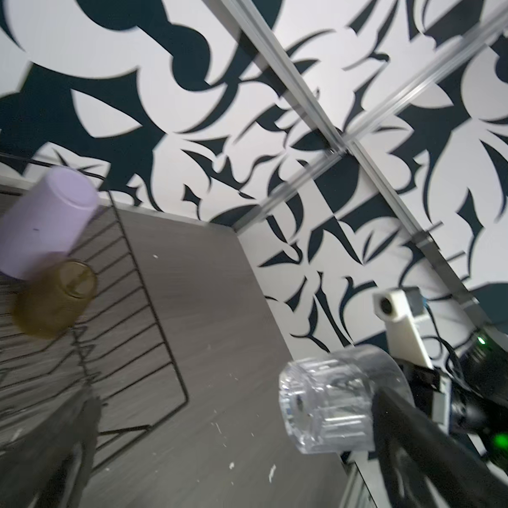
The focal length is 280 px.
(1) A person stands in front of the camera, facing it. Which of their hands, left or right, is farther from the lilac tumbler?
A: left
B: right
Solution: A
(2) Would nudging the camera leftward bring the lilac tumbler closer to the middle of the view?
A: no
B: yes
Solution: B
